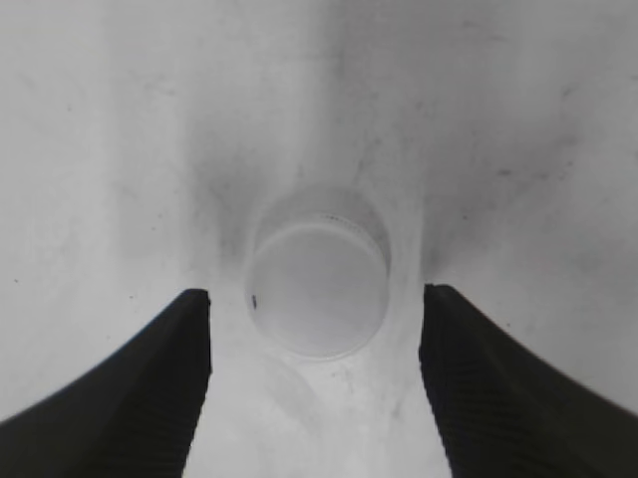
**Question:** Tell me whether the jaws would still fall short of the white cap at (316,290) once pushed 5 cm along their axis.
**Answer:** no

